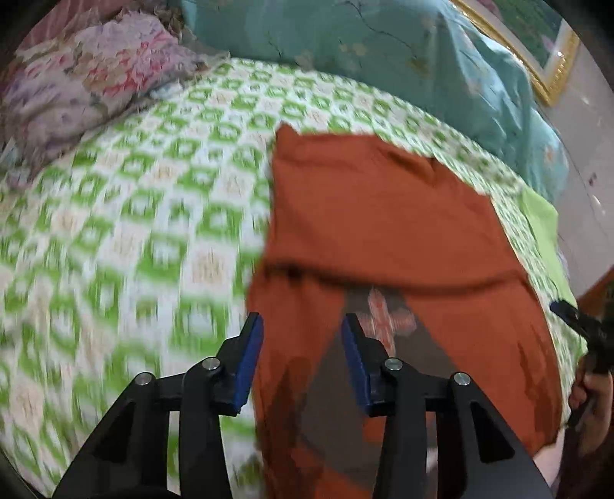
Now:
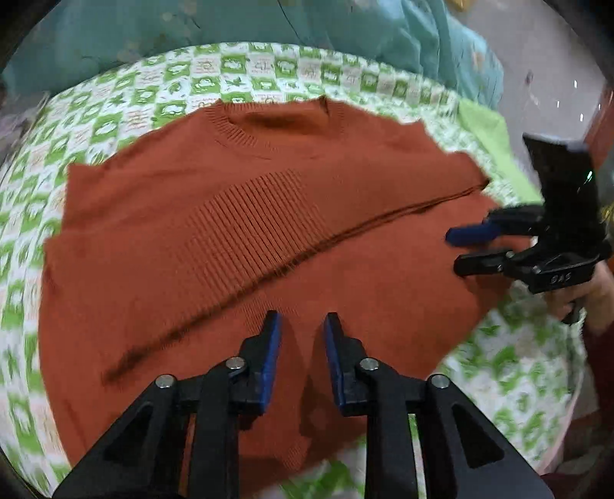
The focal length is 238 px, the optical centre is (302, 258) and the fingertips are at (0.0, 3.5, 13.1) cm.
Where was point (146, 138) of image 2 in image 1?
[328, 135]
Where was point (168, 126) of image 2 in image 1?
[343, 135]
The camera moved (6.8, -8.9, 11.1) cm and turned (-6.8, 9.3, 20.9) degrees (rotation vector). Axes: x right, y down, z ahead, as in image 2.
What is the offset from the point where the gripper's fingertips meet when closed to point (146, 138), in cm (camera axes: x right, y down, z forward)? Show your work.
Same point in image 1: (328, 135)
Lens distortion: too large to triangulate
Depth by eye ≈ 17.2 cm
Right of the camera ≈ -15.1 cm
Down from the camera ≈ -11.6 cm
Offset = (right, down, depth) − fingertips = (-15.1, -11.6, 17.2) − (0.0, 3.5, 13.1) = (-15.1, -15.1, 4.1) cm
Is that point where the fingertips would close? no
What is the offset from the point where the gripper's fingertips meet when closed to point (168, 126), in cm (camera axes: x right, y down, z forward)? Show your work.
Same point in image 1: (343, 135)
Lens distortion: too large to triangulate
Depth by eye ≈ 18.2 cm
Right of the camera ≈ -13.3 cm
Down from the camera ≈ -13.1 cm
Offset = (right, down, depth) − fingertips = (-13.3, -13.1, 18.2) − (0.0, 3.5, 13.1) = (-13.3, -16.6, 5.1) cm
Is that point where the fingertips would close? no
